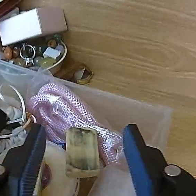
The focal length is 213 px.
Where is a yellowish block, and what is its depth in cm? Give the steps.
Pixel: (82, 150)
Endpoints: (65, 152), (99, 152)
Apparent size = 99 - 65 = 34 px
Real size ~ 2.5 cm
Distance = focal length * real size / apparent size = 213 * 2.5 / 34 = 15.7 cm
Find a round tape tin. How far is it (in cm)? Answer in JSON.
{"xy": [58, 179], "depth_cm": 14.5}
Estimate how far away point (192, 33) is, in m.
0.261
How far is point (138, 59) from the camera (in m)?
0.314
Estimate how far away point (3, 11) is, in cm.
27.8
